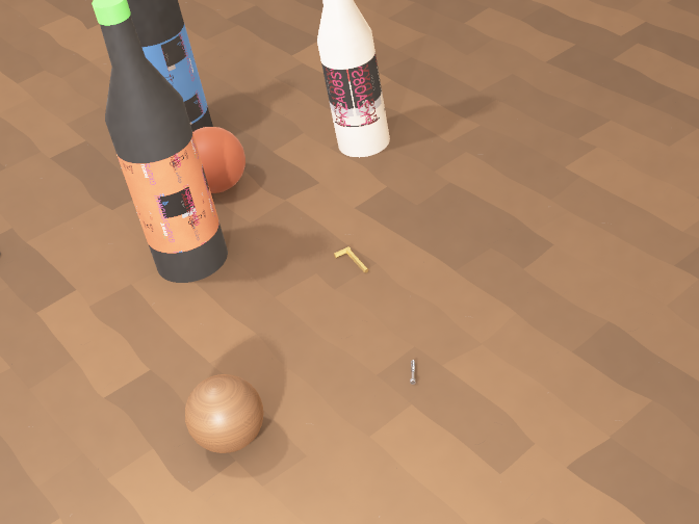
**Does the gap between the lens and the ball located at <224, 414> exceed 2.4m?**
No

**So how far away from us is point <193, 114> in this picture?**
Maybe 1.353m.

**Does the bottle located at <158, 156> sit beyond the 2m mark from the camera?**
No

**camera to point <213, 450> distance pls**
Estimated at 0.981m.

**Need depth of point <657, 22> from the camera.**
I'd say 1.442m.

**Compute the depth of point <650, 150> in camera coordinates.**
1.240m or so.

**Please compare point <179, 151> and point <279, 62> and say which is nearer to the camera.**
That's point <179, 151>.

